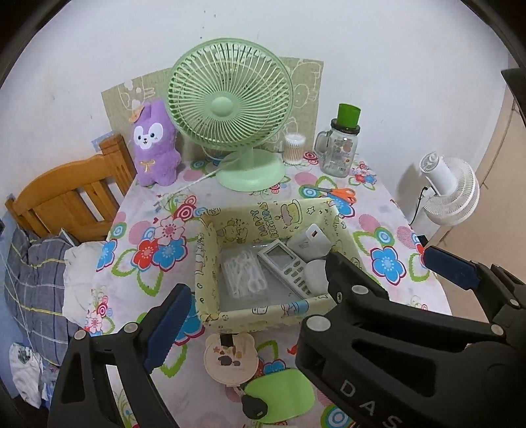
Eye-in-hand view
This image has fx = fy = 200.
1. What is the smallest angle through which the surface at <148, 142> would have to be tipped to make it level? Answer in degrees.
59
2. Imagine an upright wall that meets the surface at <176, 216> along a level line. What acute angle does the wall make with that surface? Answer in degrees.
90
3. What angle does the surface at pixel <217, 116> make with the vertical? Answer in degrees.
13
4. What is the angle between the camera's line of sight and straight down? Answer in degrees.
44
